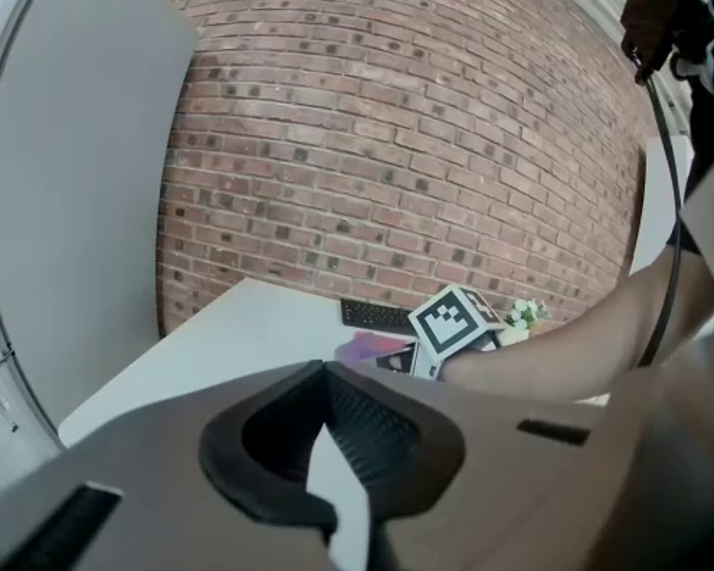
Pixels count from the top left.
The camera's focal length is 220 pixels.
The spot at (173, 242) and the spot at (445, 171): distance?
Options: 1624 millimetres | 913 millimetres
913 millimetres
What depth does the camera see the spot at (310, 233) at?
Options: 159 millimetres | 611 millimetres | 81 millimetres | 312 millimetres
611 millimetres
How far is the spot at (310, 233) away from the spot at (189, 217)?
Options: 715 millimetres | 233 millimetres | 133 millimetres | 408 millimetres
408 millimetres
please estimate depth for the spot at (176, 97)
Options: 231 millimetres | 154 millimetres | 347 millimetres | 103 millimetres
347 millimetres
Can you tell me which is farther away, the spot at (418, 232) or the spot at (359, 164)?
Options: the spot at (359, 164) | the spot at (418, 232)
the spot at (418, 232)
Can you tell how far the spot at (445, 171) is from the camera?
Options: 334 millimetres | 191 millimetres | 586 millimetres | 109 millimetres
586 millimetres
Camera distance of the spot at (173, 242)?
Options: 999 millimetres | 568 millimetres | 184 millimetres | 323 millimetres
568 millimetres
